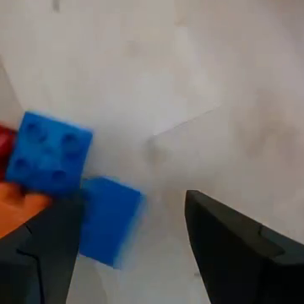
So which is further, the surface at (260, 63) or the small blue block near (108, 221)?
The surface at (260, 63)
So which is further, the surface at (152, 219) or the blue four-stud block near (50, 152)?
The surface at (152, 219)
So which is further, the surface at (91, 225) or the surface at (134, 170)?
The surface at (134, 170)
How far away does the surface at (91, 24) sit from the point where this was shot?
13.8 cm
Please report the distance between the lens and the surface at (138, 106).
14.1 cm
does the camera sit more than 8 cm from the surface at (159, 55)
(yes/no)
Yes
Kindly provide the distance between the surface at (159, 55) and the small blue block near (108, 221).
8.9 cm
Estimate how far the blue four-stud block near (50, 152) lies from the surface at (134, 170) in the physical scene.
4.5 cm
